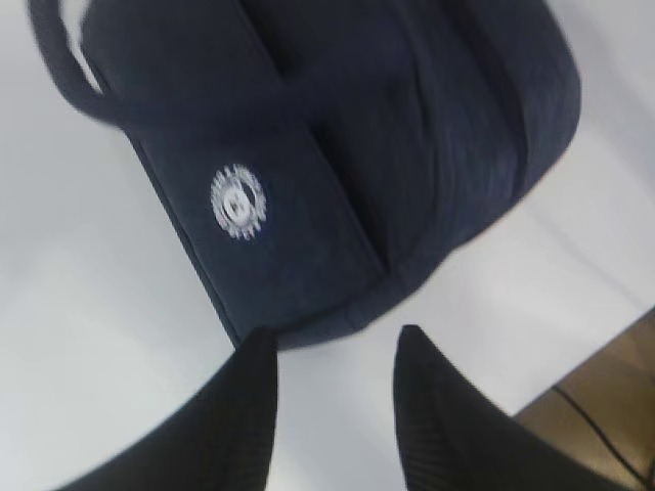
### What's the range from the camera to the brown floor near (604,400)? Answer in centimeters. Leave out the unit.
38.2

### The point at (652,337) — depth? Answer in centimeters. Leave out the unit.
40.6

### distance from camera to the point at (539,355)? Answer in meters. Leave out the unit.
0.377

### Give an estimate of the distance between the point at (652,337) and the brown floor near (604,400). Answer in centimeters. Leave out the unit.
7.1

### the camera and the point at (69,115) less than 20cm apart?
Nope.

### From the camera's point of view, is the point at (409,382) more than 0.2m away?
Nope.

